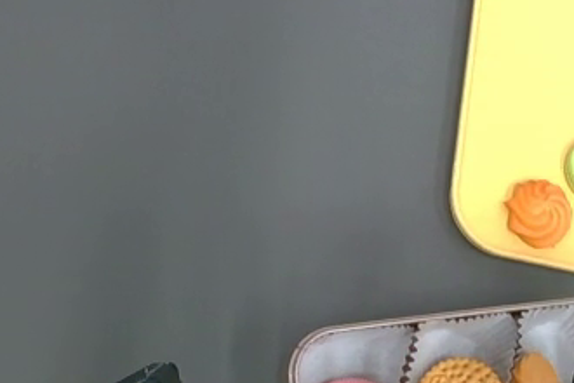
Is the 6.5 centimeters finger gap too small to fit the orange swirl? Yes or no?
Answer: No
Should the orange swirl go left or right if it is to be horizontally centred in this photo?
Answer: Left
